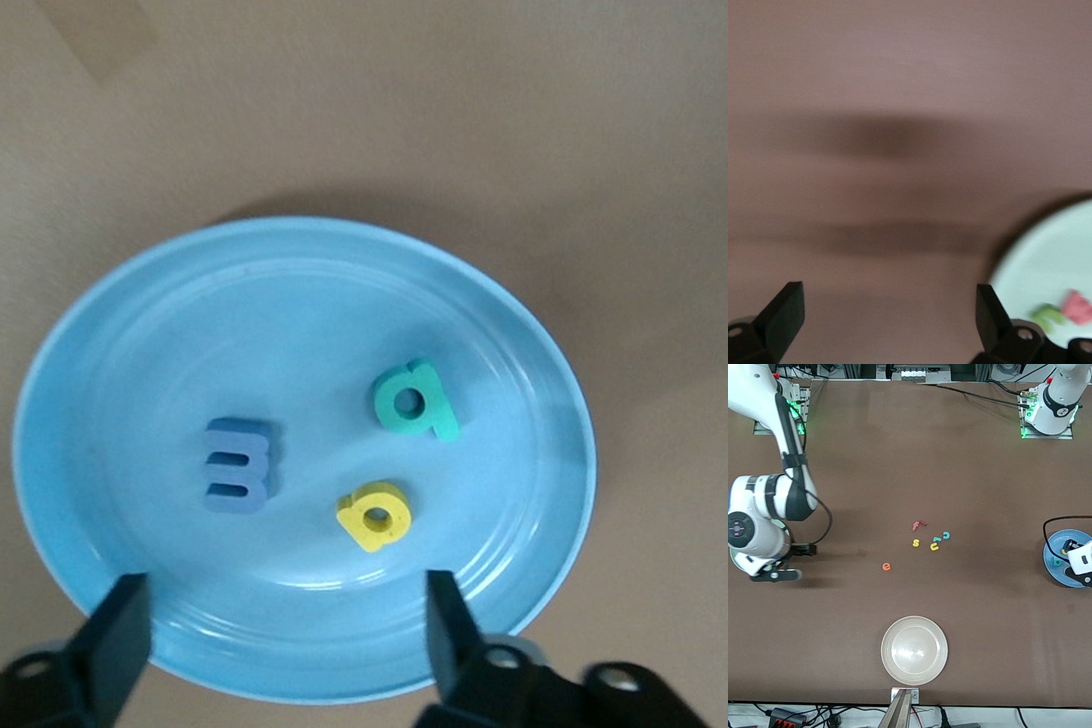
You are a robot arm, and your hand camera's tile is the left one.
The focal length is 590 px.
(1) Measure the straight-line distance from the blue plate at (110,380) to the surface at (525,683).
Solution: 6.1 inches
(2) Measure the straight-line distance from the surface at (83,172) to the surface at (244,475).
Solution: 4.5 inches
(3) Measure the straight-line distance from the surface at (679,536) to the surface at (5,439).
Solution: 10.5 inches
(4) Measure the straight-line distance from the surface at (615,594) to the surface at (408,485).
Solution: 4.2 inches
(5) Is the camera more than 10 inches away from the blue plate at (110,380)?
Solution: no
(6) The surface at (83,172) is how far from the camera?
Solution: 7.0 inches
